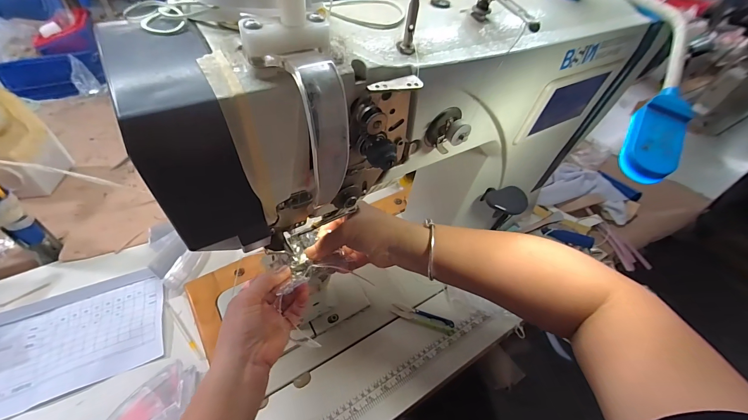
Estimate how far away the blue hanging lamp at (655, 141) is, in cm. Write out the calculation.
Opposite edges: (672, 87), (641, 184)
Physical size ≈ 6.5 cm
Apparent size = √((672 - 641)² + (184 - 87)²) = 102 px
Focal length ≈ 320 px
Distance = focal length × physical size / apparent size = 320 × 6.5 / 102 = 20.4 cm
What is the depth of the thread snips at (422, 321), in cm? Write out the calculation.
Opposite edges: (391, 307), (454, 329)
Physical size ≈ 10.9 cm
Apparent size = √((454 - 391)² + (329 - 307)²) = 67 px
Distance = focal length × physical size / apparent size = 320 × 10.9 / 67 = 52.1 cm
